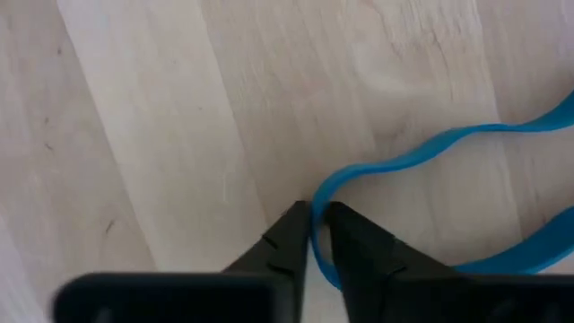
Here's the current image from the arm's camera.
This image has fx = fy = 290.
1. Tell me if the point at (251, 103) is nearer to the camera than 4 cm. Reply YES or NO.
NO
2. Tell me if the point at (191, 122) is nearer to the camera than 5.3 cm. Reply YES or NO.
NO
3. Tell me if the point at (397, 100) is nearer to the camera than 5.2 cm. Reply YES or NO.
NO
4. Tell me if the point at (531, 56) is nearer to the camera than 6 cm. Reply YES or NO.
NO
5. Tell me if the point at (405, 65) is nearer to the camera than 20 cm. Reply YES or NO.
YES
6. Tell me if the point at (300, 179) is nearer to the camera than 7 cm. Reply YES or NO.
NO
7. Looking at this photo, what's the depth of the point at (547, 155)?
About 9.8 cm from the camera.
